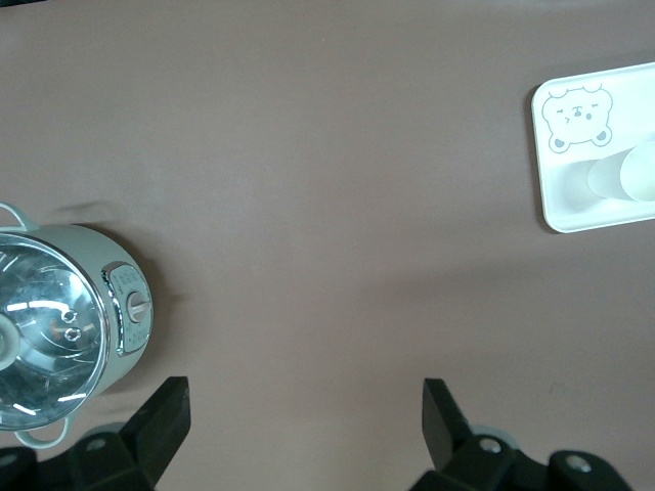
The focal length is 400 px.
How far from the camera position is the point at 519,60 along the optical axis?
0.57m

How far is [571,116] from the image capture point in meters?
0.57

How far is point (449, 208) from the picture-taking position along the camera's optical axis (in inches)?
23.09

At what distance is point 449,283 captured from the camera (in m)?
0.60

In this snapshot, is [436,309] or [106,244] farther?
[436,309]

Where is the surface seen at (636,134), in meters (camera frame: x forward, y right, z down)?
(0.574, 0.446, -0.169)

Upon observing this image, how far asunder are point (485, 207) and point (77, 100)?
0.62 meters

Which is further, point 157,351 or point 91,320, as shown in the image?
point 157,351

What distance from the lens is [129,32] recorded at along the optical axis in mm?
561

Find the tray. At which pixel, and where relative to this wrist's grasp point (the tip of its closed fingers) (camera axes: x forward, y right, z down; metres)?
[574,210], offset (0.420, 0.372, -0.121)

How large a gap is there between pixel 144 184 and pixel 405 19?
44.6 centimetres

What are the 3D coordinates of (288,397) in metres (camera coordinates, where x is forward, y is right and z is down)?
(0.615, -0.066, 0.229)

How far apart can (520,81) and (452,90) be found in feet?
0.32

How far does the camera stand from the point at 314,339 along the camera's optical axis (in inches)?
23.82

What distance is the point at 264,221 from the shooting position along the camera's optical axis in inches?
23.13

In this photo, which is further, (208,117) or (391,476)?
(391,476)

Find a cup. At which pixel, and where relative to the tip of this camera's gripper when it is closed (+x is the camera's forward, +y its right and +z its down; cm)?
(626,176), offset (33.1, 38.3, -15.5)

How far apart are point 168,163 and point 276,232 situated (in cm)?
18.8

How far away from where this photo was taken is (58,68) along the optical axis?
1.854ft
